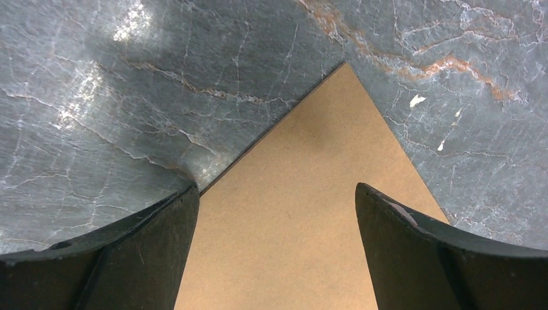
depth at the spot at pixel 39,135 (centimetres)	12
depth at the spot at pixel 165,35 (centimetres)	11
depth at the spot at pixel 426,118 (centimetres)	17
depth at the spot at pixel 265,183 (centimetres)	16
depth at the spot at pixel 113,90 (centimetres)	12
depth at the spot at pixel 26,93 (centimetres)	11
